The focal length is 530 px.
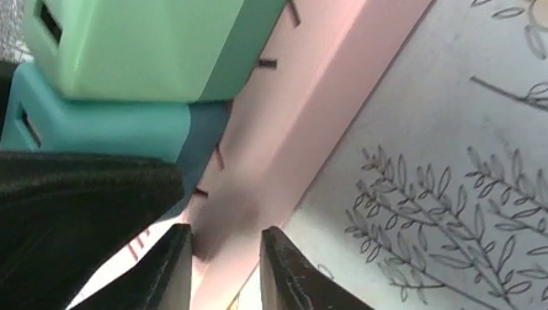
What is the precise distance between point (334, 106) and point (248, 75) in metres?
0.021

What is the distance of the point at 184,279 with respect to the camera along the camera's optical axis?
0.418ft

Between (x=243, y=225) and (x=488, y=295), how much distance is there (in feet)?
0.195

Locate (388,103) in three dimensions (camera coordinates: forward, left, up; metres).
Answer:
(0.134, -0.028, 0.012)

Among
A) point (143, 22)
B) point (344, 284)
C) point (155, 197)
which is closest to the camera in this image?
point (143, 22)

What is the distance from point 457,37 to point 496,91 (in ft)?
0.049

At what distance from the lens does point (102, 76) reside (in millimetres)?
98

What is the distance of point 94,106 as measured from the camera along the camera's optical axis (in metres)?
0.105

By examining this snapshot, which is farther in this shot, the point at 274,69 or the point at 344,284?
the point at 344,284

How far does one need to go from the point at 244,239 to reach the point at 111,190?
0.157 feet

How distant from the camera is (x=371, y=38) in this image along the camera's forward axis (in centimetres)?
11.5

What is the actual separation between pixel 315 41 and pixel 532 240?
0.061m

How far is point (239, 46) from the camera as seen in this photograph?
4.46 inches

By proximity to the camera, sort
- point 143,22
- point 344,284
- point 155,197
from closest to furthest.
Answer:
1. point 143,22
2. point 155,197
3. point 344,284

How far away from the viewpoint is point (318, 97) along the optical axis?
4.67 inches

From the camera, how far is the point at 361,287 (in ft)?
0.474

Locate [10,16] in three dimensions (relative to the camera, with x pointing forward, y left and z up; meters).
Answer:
(0.299, 0.153, 0.081)

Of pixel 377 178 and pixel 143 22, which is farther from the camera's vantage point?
pixel 377 178

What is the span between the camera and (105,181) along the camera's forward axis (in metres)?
0.103

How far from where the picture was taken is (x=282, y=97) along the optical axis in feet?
0.395

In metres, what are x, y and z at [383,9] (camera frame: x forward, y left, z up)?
(0.111, -0.022, 0.029)
